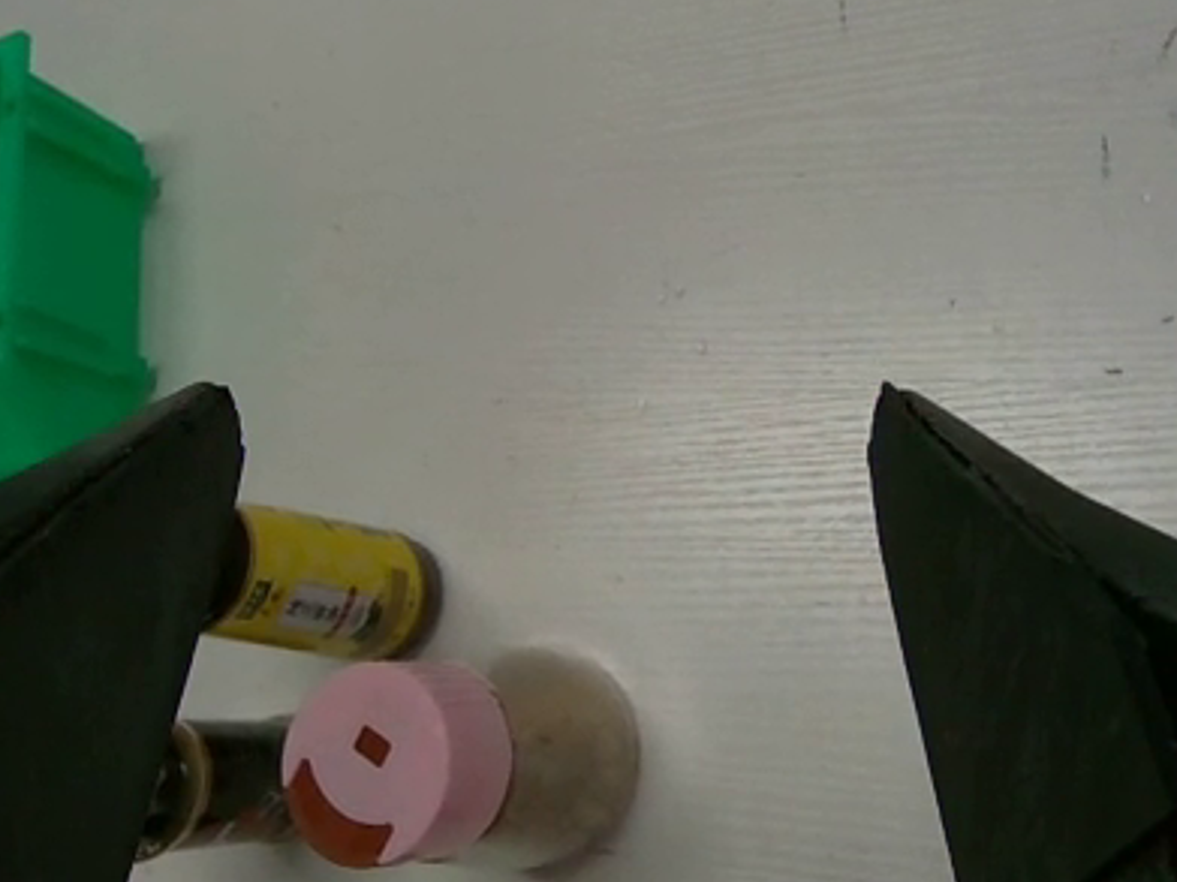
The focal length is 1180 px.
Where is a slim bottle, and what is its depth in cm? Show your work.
Location: (416, 760)
Edges: (462, 666), (462, 859)
Size in the image = 859 − 666 = 193 px
Physical size ≈ 4.6 cm
Depth = focal length × physical size ÷ size in the image = 1180 × 4.6 ÷ 193 = 28.1 cm
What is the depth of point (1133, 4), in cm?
38.0
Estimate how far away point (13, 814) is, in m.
0.09
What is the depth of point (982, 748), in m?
0.11
